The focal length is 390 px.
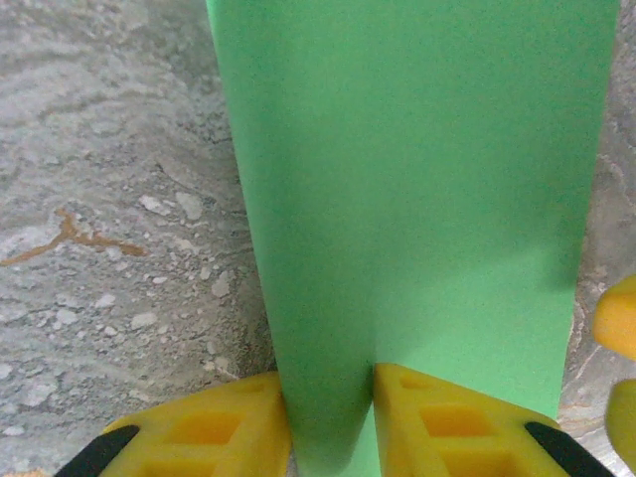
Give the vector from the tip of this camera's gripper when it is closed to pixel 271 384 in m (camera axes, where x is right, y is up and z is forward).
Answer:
(-0.012, 0.006, -0.014)

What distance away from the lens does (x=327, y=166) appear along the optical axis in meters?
0.07

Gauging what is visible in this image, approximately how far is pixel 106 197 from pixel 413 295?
0.215 ft

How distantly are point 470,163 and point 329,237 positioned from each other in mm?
36

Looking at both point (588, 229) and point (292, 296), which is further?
point (588, 229)

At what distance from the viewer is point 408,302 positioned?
0.09 meters

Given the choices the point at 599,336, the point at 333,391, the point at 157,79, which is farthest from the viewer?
the point at 599,336

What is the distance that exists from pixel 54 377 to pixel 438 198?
8.3 centimetres

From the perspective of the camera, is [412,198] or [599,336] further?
[599,336]

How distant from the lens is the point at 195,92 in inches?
2.48

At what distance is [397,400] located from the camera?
0.230 ft

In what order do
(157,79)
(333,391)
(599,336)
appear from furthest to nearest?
1. (599,336)
2. (333,391)
3. (157,79)

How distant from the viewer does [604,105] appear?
0.09 meters

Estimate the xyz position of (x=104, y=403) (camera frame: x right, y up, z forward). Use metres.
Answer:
(-0.043, -0.033, 0.076)

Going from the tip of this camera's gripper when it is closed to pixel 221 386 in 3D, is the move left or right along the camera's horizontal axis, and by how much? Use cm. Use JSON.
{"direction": "left", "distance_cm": 2.2}

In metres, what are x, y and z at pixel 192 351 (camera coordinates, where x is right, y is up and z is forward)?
(-0.026, -0.023, 0.079)

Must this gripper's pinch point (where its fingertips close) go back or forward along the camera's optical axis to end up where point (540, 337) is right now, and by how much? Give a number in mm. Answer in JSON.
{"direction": "forward", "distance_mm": 21}

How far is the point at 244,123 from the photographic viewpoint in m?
0.06

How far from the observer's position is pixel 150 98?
0.06 metres

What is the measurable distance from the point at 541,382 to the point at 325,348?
0.09m

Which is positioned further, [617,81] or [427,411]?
[617,81]

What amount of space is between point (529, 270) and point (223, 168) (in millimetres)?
82

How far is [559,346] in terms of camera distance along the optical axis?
0.12 m

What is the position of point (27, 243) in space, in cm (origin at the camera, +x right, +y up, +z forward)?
(-4.8, -0.1, 6.2)

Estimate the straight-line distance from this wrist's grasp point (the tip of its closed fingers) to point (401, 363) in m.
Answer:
0.02

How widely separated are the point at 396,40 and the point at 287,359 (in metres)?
0.06

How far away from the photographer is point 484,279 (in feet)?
0.32
